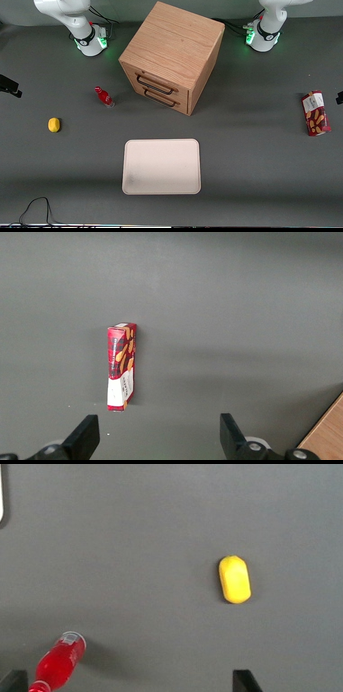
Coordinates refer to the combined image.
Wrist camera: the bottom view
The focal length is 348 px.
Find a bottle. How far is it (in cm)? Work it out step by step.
Location: (58, 665)
Edge pixels: (41, 658), (67, 680)
Apparent size = √((67 − 41)² + (680 − 658)²) = 34 px
Real size ≈ 5.3 cm
Depth = focal length × real size / apparent size = 348 × 5.3 / 34 = 54.2 cm
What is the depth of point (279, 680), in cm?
63.5
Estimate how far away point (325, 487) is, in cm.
58.6
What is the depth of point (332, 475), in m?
0.583
